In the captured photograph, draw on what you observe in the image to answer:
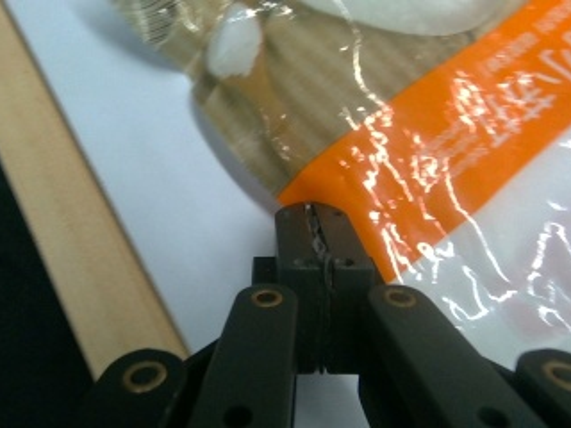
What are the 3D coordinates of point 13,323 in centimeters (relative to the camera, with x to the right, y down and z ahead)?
(-13.2, 5.3, 18.2)

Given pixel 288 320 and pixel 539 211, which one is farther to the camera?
pixel 539 211

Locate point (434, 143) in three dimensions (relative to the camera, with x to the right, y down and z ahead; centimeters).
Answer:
(5.3, -2.5, 14.1)

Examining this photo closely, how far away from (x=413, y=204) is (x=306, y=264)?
0.220ft

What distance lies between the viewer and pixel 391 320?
0.066 metres

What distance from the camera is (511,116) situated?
0.145 metres

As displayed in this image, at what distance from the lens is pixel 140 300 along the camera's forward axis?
0.440 feet

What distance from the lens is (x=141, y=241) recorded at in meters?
0.139

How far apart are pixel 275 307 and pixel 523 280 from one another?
0.106 metres

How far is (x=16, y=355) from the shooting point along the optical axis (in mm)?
177

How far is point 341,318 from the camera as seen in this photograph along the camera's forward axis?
3.11 inches

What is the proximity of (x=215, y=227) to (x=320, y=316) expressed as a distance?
0.073 metres

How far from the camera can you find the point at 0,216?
20.7 cm

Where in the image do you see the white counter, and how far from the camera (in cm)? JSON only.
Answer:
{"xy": [163, 205], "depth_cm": 14.4}

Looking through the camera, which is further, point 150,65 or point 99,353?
point 150,65

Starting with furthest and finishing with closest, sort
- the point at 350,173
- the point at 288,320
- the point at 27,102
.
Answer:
1. the point at 27,102
2. the point at 350,173
3. the point at 288,320

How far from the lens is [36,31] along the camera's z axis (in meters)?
0.166

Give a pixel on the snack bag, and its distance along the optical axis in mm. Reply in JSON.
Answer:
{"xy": [430, 134], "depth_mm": 141}
